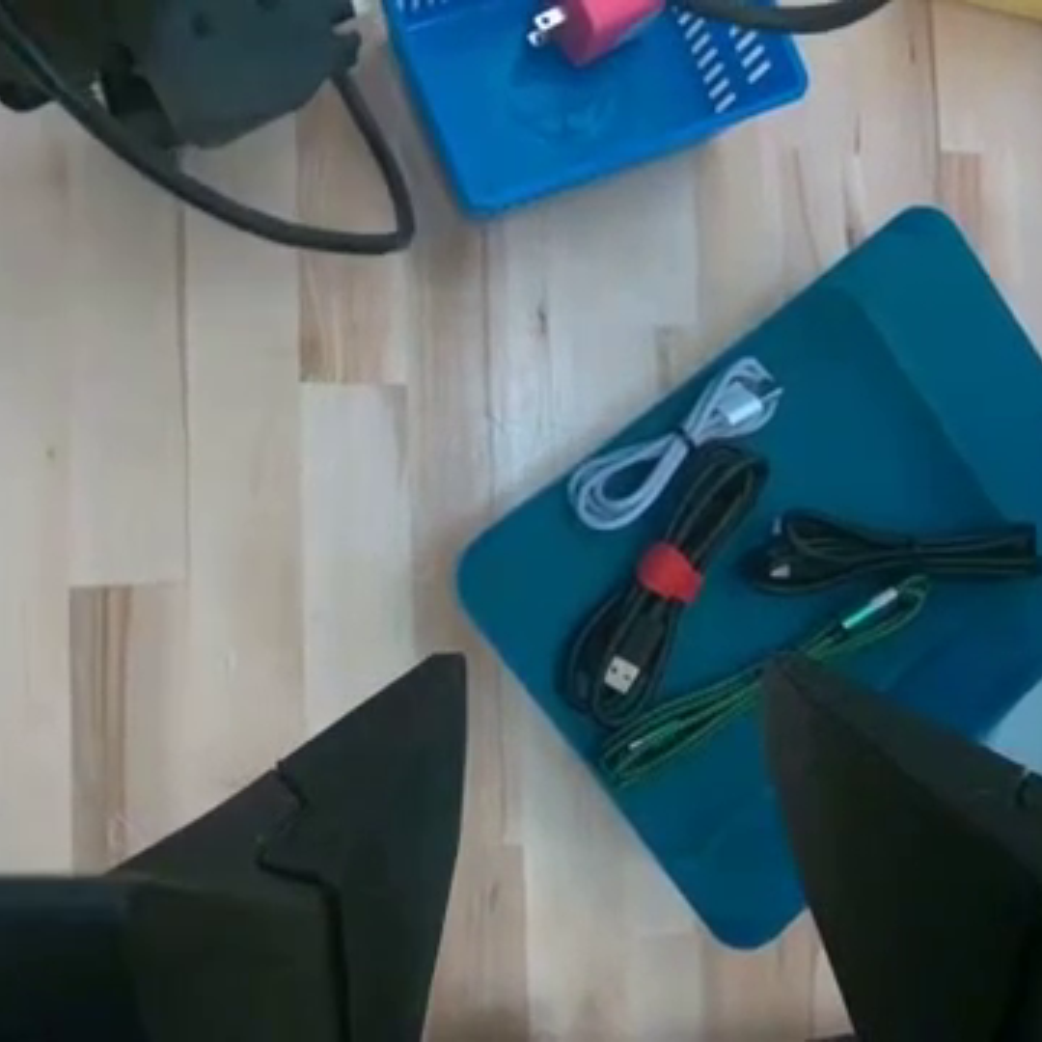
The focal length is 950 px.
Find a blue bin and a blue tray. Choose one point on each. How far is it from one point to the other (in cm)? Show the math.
Blue bin: at (542, 125), depth ≈ 41.0 cm
Blue tray: at (927, 438), depth ≈ 44.9 cm
Difference in the image plane ≈ 22.7 cm
Depth difference = 44.9 - 41.0 = 3.9 cm
Distance = √(difference in the image plane² + depth difference²) = √(22.7² + 3.9²) = 23.0 cm
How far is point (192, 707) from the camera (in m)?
0.367
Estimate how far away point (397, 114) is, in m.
0.398
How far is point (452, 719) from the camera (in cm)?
9.2
